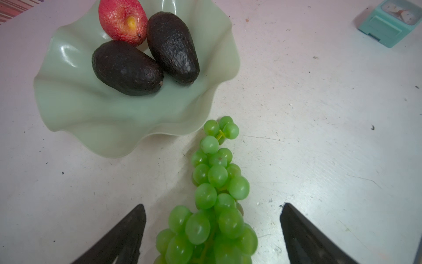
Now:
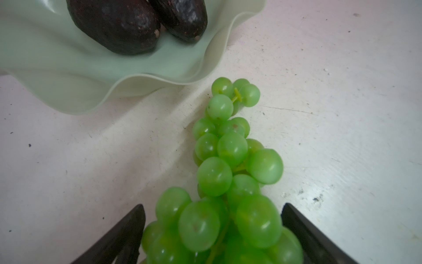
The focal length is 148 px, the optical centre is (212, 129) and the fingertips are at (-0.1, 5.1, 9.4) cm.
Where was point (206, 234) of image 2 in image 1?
[202, 233]
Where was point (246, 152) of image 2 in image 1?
[227, 178]
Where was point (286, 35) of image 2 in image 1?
[261, 76]
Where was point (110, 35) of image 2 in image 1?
[126, 86]
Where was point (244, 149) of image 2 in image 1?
[225, 176]
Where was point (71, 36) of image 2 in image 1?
[93, 85]
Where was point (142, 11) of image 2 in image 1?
[151, 70]
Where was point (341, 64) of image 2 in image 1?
[302, 99]
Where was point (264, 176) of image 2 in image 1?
[237, 194]
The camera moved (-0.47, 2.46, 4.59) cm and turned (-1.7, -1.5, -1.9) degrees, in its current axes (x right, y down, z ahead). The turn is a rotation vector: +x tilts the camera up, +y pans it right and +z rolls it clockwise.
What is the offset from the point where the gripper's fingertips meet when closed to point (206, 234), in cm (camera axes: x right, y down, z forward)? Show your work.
Match in image 1: (202, 233)
Lens distortion: small
With the camera's turn undone = (202, 233) rotated by (1.7, 1.5, 1.9) degrees = (203, 226)
Shift in y = 226 - 234 = -8 px, too small to triangulate
Depth by eye ≈ 5.9 cm
Right of the camera ≈ -0.2 cm
Down from the camera ≈ 3.9 cm
Offset = (right, down, depth) - fingertips = (-0.2, 3.9, 5.9) - (-0.1, 5.1, 9.4) = (-0.1, -1.2, -3.5) cm
Between the fingers? no
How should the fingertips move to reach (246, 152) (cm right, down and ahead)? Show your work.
Match in image 1: (227, 178)
Lens distortion: small, but non-square pixels can throw off triangulation
Depth by eye ≈ 8.5 cm
Right of the camera = (x - centre x) × depth / focal length = (246 - 212) × 8.5 / 148 = 2.0 cm
Down from the camera = (y - centre y) × depth / focal length = (152 - 129) × 8.5 / 148 = 1.3 cm
Offset = (right, down, depth) - fingertips = (2.0, 1.3, 8.5) - (-0.1, 5.1, 9.4) = (2.1, -3.8, -0.9) cm
Between the fingers? no
